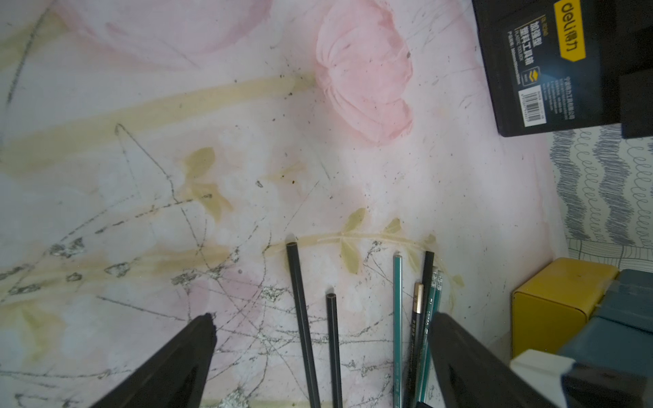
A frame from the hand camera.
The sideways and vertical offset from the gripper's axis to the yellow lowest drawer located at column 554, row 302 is 30.0 cm right and 15.7 cm down.
